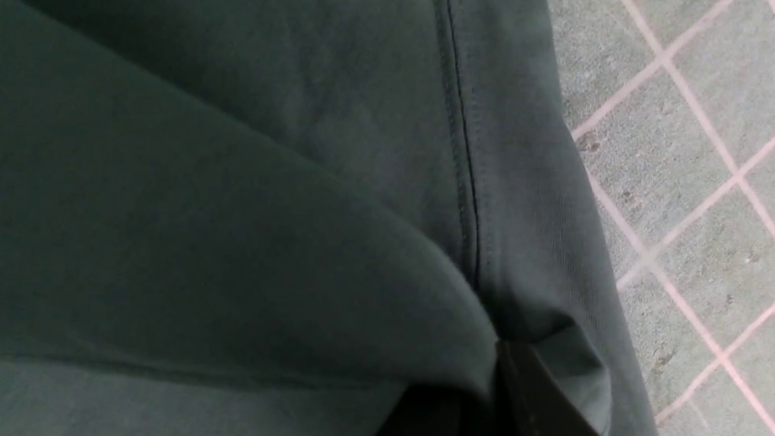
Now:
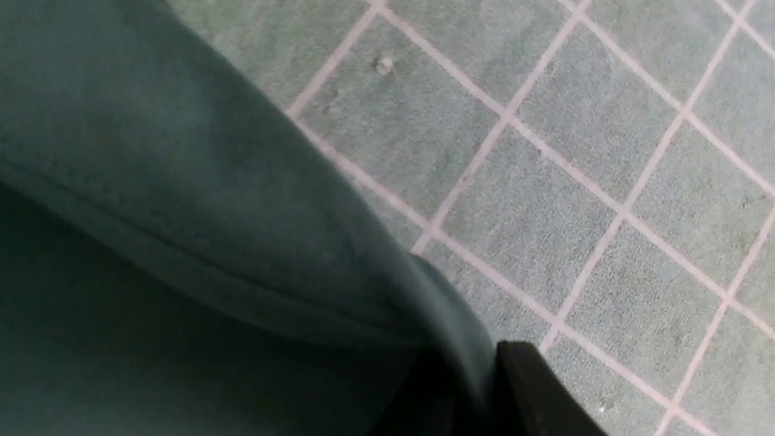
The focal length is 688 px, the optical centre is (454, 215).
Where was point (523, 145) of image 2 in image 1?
[764, 5]
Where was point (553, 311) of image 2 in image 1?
[738, 164]
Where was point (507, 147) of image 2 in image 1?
[750, 3]
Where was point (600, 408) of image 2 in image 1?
[747, 259]
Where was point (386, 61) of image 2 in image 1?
out of view
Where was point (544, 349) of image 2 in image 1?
[719, 194]
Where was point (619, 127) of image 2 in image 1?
out of view
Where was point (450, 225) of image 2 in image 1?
[681, 59]
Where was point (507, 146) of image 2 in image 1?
[751, 2]
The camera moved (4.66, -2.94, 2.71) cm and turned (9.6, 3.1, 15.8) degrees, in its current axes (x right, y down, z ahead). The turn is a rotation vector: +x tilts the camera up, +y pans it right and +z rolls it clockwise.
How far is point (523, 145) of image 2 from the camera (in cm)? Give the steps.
Same point in image 1: (764, 5)
Lens distortion: small
Without the rotation = (764, 5) rotated by (-9.6, -3.1, -15.8) degrees = (659, 62)
Parallax in x = 659 − 523 = 136 px
Pixels from centre = 659 − 454 = 205 px
Depth = (focal length × move right − pixels from centre × move ahead) / parallax = (688 × 4.66 − 205 × 2.71) / 136 = (3206.08 − 555.55) / 136 = 2650.53 / 136 = 19.5 cm
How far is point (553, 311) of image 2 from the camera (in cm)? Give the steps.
Same point in image 1: (738, 164)
Lens distortion: small
Without the rotation = (738, 164) rotated by (-9.6, -3.1, -15.8) degrees = (686, 209)
Parallax in x = 686 − 553 = 133 px
Pixels from centre = 686 − 454 = 232 px
Depth = (focal length × move right − pixels from centre × move ahead) / parallax = (688 × 4.66 − 232 × 2.71) / 133 = (3206.08 − 628.72) / 133 = 2577.36 / 133 = 19.4 cm
